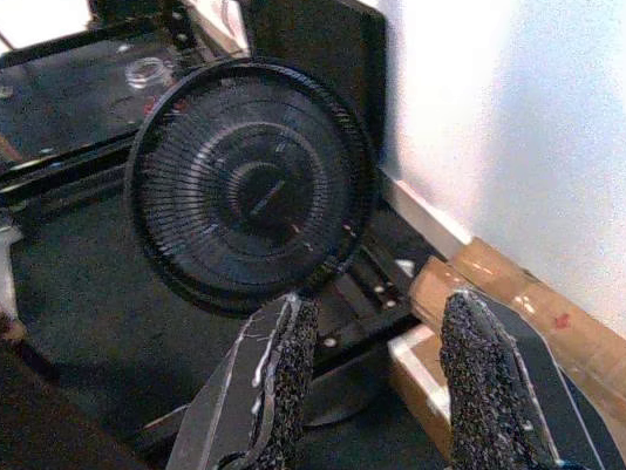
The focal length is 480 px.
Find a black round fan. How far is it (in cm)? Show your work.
Location: (250, 171)
Opposite edges: (134, 221), (369, 142)
Apparent size = √((369 − 134)² + (221 − 142)²) = 248 px
Real size ≈ 32.2 cm
Distance = focal length × real size ÷ apparent size = 480 × 32.2 ÷ 248 = 62.3 cm
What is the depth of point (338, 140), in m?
0.665
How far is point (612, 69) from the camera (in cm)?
58.0
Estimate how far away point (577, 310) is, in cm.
73.0
